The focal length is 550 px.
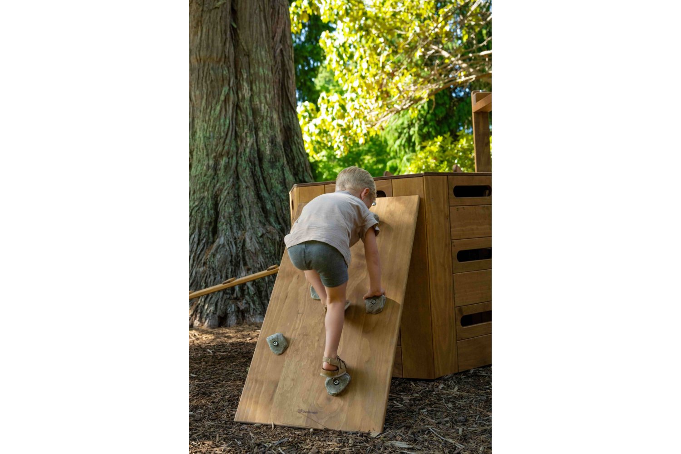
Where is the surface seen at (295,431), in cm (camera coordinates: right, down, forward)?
(-24, 110, 299)

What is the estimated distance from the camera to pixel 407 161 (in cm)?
1596

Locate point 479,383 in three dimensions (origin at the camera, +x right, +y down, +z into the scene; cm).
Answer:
(94, 106, 374)

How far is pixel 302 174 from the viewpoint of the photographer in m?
6.64

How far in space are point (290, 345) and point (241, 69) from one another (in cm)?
405

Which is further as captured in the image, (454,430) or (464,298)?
(464,298)

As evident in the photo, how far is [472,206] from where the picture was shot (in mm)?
4086

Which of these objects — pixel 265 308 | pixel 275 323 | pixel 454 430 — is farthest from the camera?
pixel 265 308

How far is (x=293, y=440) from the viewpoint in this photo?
2857mm

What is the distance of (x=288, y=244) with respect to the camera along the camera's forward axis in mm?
3090

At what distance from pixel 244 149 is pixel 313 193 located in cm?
249

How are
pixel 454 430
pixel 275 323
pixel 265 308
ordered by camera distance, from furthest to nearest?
pixel 265 308 → pixel 275 323 → pixel 454 430

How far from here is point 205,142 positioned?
20.9 feet

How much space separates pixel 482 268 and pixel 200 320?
3.19 m

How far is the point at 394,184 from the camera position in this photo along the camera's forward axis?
151 inches

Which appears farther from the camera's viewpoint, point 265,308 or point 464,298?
point 265,308

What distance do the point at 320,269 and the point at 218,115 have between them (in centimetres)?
385

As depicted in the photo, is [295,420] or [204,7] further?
[204,7]

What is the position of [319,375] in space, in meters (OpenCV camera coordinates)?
(-0.12, 0.85, 3.17)

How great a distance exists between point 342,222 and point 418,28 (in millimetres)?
9130

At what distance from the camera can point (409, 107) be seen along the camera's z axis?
12336mm

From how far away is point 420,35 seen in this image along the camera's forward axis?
11.1 metres

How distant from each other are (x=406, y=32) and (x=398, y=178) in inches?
333
